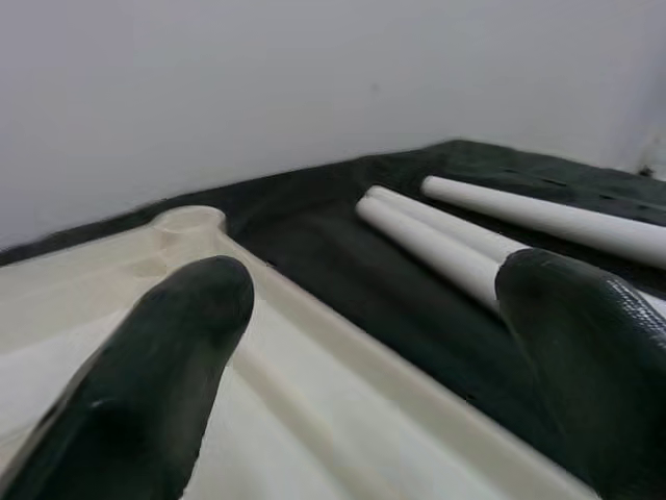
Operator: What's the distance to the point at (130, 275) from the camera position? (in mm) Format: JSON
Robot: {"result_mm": 291}
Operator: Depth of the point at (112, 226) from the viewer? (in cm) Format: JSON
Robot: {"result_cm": 41.6}
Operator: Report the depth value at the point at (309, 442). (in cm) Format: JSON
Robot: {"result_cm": 19.7}
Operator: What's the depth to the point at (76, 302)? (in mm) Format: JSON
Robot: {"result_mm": 270}
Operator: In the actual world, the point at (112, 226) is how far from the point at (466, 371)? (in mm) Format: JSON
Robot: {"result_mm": 360}
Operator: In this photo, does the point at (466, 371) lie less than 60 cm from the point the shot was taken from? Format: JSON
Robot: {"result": true}
